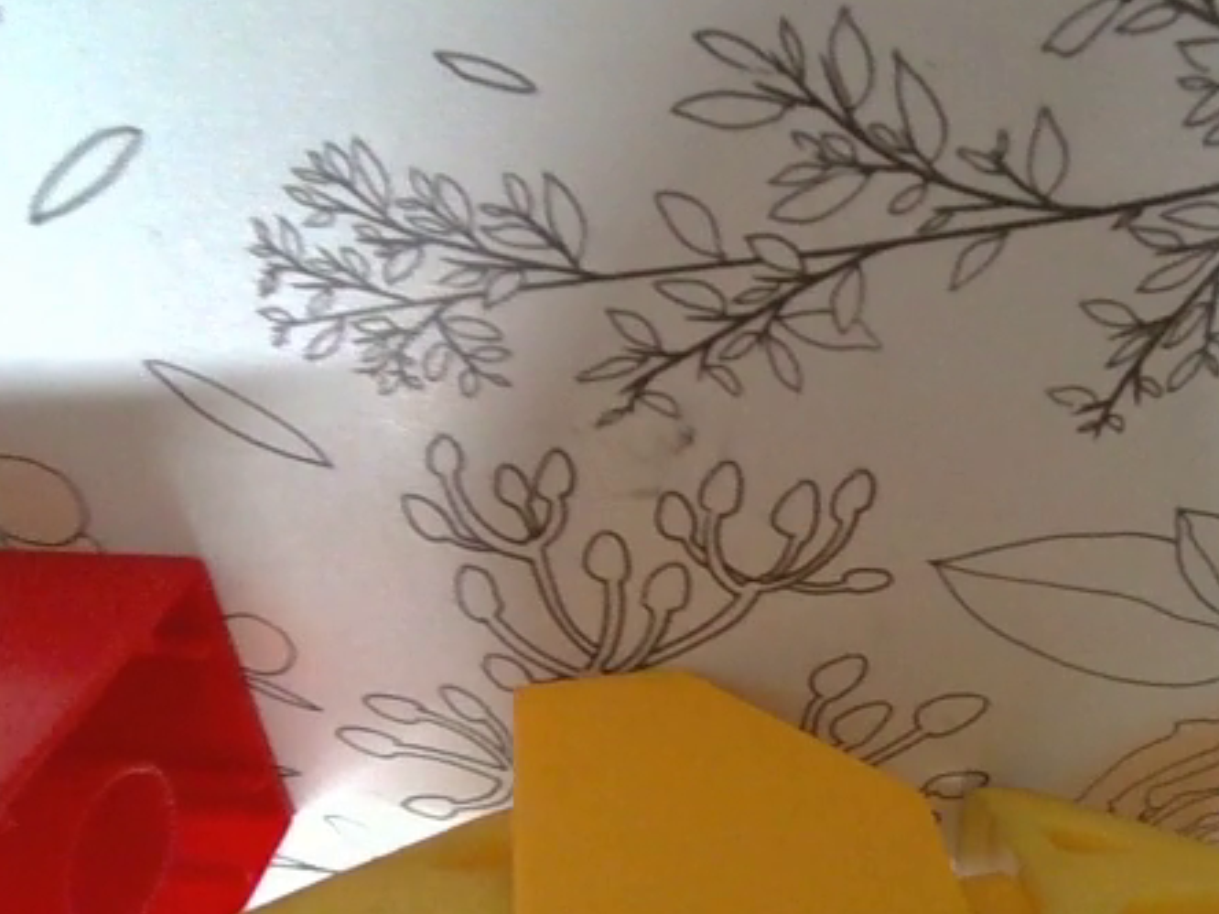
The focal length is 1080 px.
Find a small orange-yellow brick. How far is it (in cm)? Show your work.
Position in the image: (715, 863)
Opposite edges: (515, 893), (939, 832)
Span in the image = √((939 − 515)² + (893 − 832)²) = 428 px
Real span ≈ 2.9 cm
Distance = focal length × real span ÷ span in the image = 1080 × 2.9 ÷ 428 = 7.3 cm
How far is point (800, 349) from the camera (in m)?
0.071
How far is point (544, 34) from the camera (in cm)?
6.2
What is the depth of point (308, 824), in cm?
10.1
